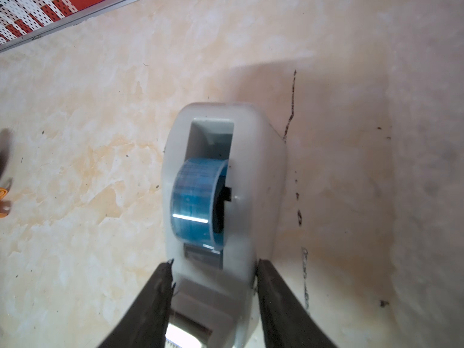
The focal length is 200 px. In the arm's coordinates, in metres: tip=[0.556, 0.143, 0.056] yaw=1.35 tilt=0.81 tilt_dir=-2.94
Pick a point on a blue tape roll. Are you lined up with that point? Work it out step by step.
Blue tape roll: pixel (198, 202)
Going straight down, the gripper lands at: (216, 277)
Gap right in the picture ≈ 0.003 m
Gap up in the picture ≈ 0.031 m
Picture right, in the arm's axes = (cos(yaw), sin(yaw)) = (cos(1.35), sin(1.35)) = (0.219, 0.976)
Picture up, in the arm's axes = (-sin(yaw), cos(yaw)) = (-0.976, 0.219)
Move = gap right * picture right + gap up * picture up = 0.003 * (0.219, 0.976) + 0.031 * (-0.976, 0.219) = (-0.030, 0.010) m
Target = tip + move = (0.556, 0.143) + (-0.030, 0.010) = (0.526, 0.153) m
Length of the move = sqrt((-0.030)^2 + 0.010^2) = 0.032 m
Lined up (within 0.02 m)? 0.032 >= 0.02, so no
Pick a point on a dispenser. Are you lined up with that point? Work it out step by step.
Dispenser: pixel (259, 180)
Going straight down, the gripper lands at: (216, 277)
Gap right in the picture ≈ 0.026 m
Gap up in the picture ≈ 0.041 m
Picture right, in the arm's axes = (cos(yaw), sin(yaw)) = (cos(1.35), sin(1.35)) = (0.219, 0.976)
Picture up, in the arm's axes = (-sin(yaw), cos(yaw)) = (-0.976, 0.219)
Move = gap right * picture right + gap up * picture up = 0.026 * (0.219, 0.976) + 0.041 * (-0.976, 0.219) = (-0.034, 0.034) m
Target = tip + move = (0.556, 0.143) + (-0.034, 0.034) = (0.522, 0.177) m
Length of the move = sqrt((-0.034)^2 + 0.034^2) = 0.048 m
Lined up (within 0.02 m)? 0.048 >= 0.02, so no
